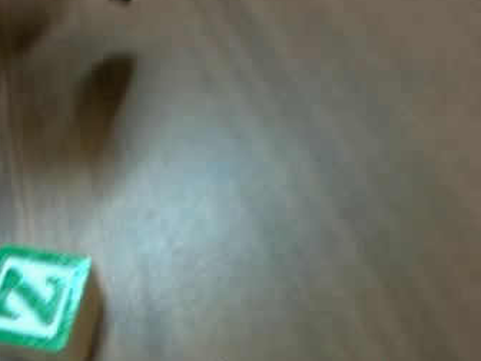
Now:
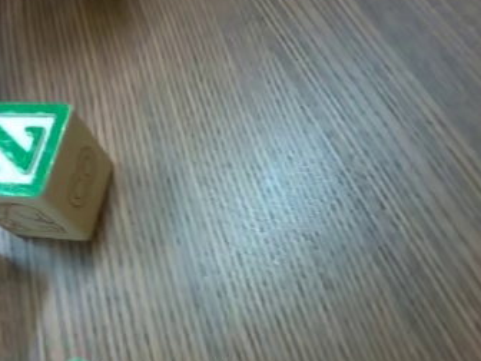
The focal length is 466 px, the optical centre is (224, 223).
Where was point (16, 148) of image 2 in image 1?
[36, 298]
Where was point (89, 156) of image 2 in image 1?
[94, 298]
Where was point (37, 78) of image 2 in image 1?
[26, 189]
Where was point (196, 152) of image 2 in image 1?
[182, 292]
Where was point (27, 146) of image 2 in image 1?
[48, 298]
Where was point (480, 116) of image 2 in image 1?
[405, 289]
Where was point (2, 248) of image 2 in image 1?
out of view
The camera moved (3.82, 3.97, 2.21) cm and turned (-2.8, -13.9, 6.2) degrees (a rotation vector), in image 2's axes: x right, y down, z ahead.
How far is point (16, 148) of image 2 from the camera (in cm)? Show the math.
Match in image 1: (36, 298)
Lens distortion: small
Corrected for the turn = (36, 298) rotated by (2.8, 13.9, -6.2) degrees = (166, 283)
Parallax in x = 166 - 16 = 150 px
Pixels from centre = 166 - 224 = -58 px
Depth = (focal length * move right - pixels from centre * move ahead) / parallax = (466 * 3.82 - (-58) * 2.21) / 150 = (1780.12 - (-128.18)) / 150 = 1908.3 / 150 = 12.7 cm
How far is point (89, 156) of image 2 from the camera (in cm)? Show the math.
Match in image 1: (94, 298)
Lens distortion: small
Corrected for the turn = (94, 298) rotated by (2.8, 13.9, -6.2) degrees = (218, 280)
Parallax in x = 218 - 89 = 129 px
Pixels from centre = 218 - 224 = -6 px
Depth = (focal length * move right - pixels from centre * move ahead) / parallax = (466 * 3.82 - (-6) * 2.21) / 129 = (1780.12 - (-13.26)) / 129 = 1793.38 / 129 = 13.9 cm
